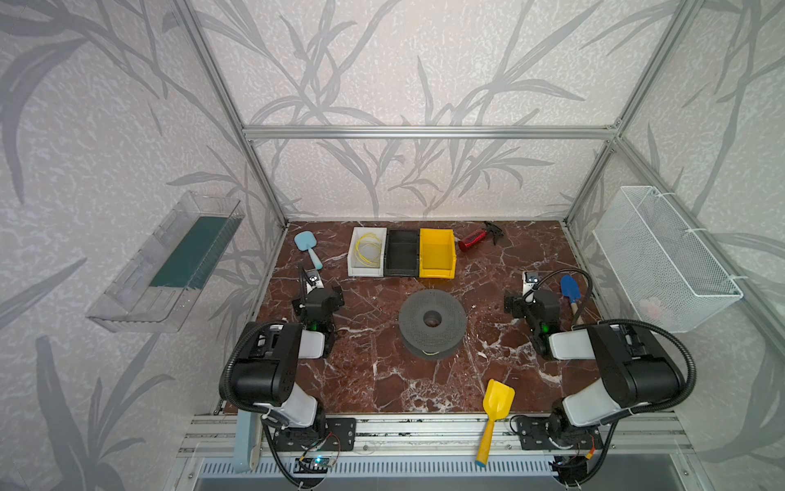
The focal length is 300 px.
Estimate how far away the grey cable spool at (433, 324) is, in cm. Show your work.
Actual size ≈ 21.1 cm
Endpoints: (433, 288), (433, 360)
Size in pixels = 360 - 288 = 72 px
Distance from the camera = focal length × actual size / size in pixels = 300 × 21.1 / 72 = 87.9 cm
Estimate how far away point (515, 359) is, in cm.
88.2
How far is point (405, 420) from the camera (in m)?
0.78
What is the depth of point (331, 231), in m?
1.20
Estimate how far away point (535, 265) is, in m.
1.10
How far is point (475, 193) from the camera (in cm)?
119.6
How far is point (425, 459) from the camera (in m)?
0.73
